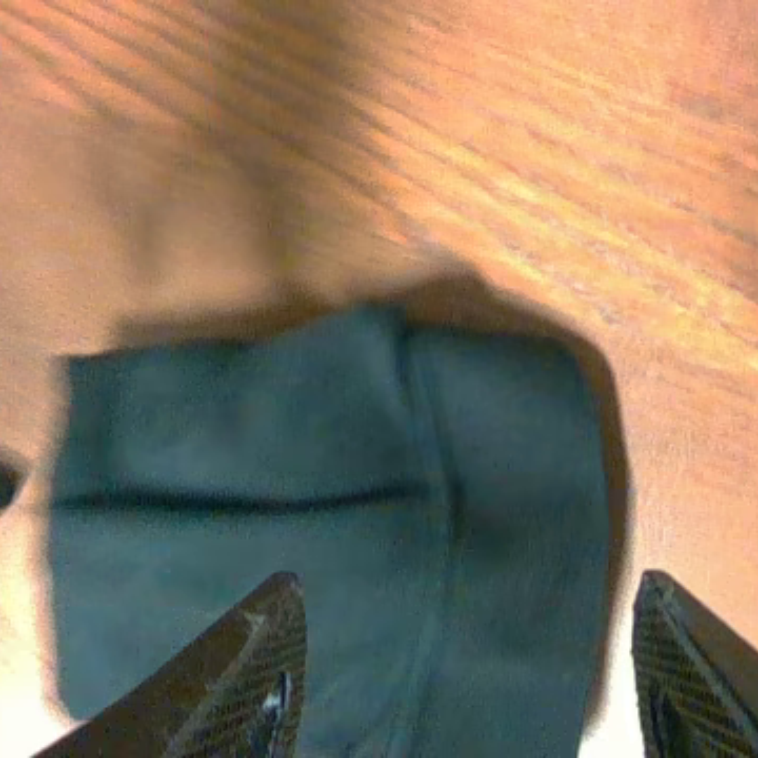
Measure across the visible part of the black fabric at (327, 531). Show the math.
Physical size ≈ 22.8 cm
Endpoints: (49, 531), (607, 531)
Apparent size = 607 - 49 = 558 px
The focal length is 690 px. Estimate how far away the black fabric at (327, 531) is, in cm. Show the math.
Distance = focal length · physical size / apparent size = 690 · 22.8 / 558 = 28.2 cm
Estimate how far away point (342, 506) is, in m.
0.271
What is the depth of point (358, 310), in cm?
28.5
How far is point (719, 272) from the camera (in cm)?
26.1
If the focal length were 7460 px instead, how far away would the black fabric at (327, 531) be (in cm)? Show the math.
Distance = focal length · physical size / apparent size = 7460 · 22.8 / 558 = 304.8 cm
